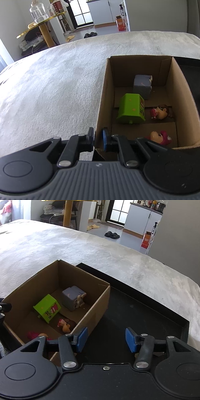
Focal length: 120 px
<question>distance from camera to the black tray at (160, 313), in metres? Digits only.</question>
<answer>0.322</answer>
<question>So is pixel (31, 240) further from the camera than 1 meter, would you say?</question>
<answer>no</answer>
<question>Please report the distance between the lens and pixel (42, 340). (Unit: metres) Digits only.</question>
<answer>0.079</answer>
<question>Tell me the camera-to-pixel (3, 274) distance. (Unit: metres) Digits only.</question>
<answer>0.339</answer>
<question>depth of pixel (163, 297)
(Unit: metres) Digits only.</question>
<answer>0.396</answer>
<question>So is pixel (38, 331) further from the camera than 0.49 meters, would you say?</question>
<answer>no</answer>
